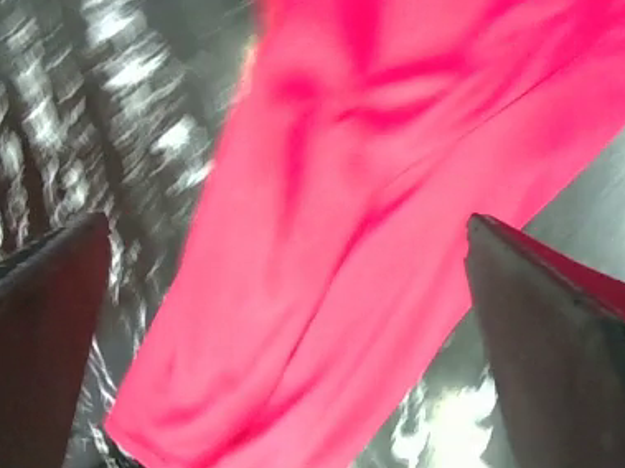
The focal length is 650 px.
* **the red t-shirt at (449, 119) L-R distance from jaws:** 8.0 centimeters to the right
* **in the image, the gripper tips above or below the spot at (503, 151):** below
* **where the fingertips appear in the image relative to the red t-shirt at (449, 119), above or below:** below
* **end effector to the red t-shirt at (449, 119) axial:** 12.9 centimeters
